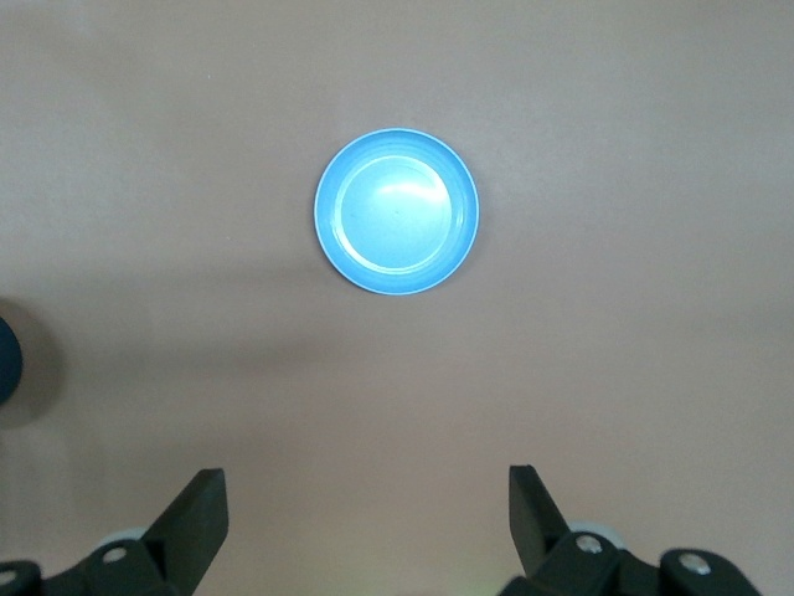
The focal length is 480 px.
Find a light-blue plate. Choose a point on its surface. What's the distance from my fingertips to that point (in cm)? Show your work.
Where the fingertips would meet: at (368, 474), depth ≈ 16.4 cm
Light-blue plate: at (395, 204), depth ≈ 58.6 cm
Forward = object depth - fingertip depth = 58.6 - 16.4 = 42.2 cm
Right of the fingertips ≈ 0.5 cm
Down from the fingertips ≈ -17.6 cm
Straight-line distance = √(forward² + right² + down²) = √(42.2² + 0.5² + (-17.6)²) = 45.7 cm
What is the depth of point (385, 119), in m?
0.575
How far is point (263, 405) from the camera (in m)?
0.633
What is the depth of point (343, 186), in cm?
57.7
